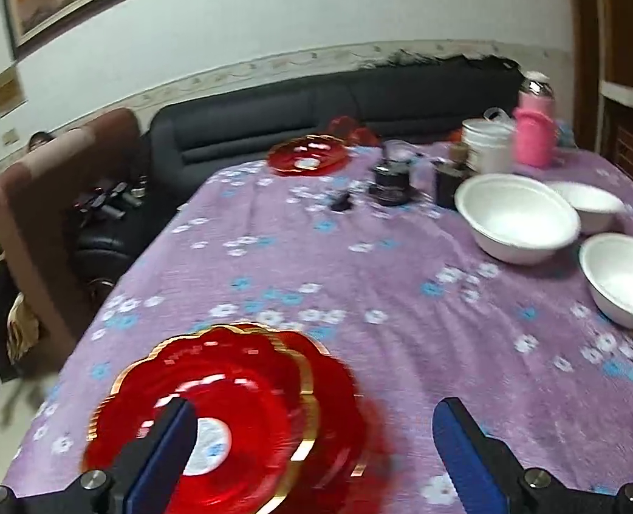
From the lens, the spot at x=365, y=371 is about 30 cm away.
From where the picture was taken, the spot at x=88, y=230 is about 125 cm away.
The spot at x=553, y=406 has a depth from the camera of 23 cm.
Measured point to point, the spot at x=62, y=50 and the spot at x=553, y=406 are 246 cm apart.
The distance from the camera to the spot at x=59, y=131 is 178 cm.
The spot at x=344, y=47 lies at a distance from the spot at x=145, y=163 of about 109 cm.
